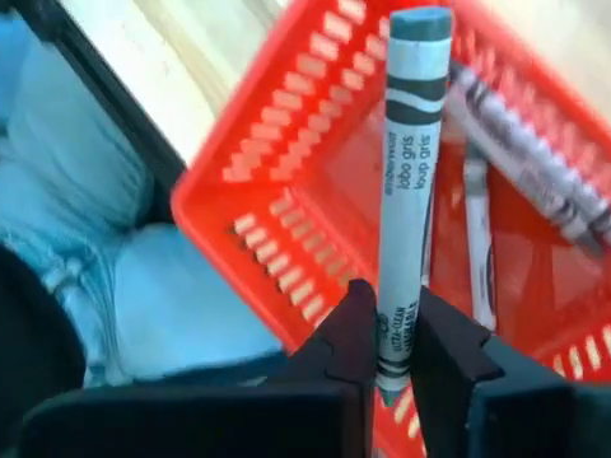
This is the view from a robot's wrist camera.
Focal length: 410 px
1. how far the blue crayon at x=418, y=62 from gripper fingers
approx 6.7 cm
